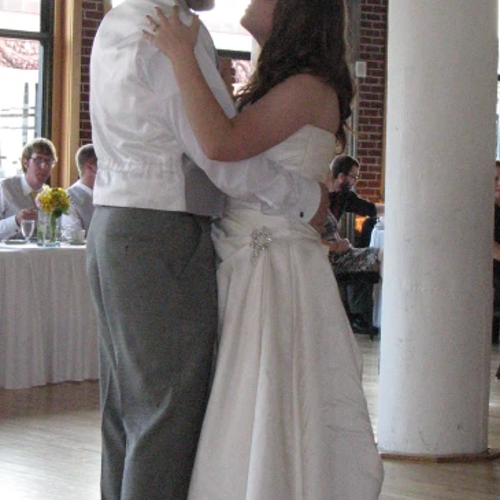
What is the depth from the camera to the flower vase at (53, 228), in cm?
755.5
